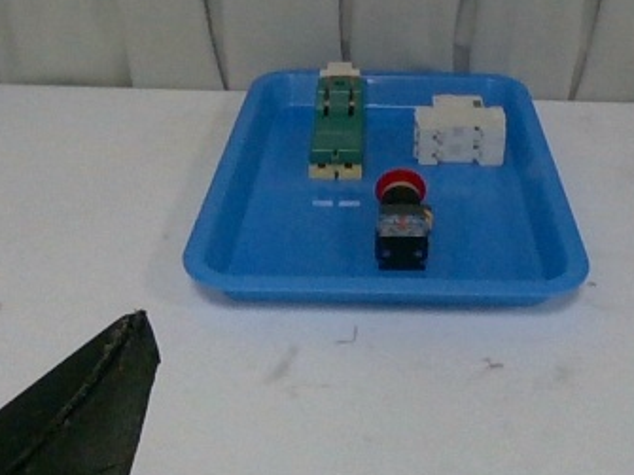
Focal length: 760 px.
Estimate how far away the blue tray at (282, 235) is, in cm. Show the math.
Actual size ≈ 25.7 cm
Opposite edges: (212, 184), (562, 192)
Size in pixels = sqrt((562 - 212)^2 + (192 - 184)^2) = 350 px
Distance = focal length * actual size / size in pixels = 760 * 25.7 / 350 = 55.8 cm
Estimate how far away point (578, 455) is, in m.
0.40
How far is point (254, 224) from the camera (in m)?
0.57
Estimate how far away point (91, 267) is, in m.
0.52
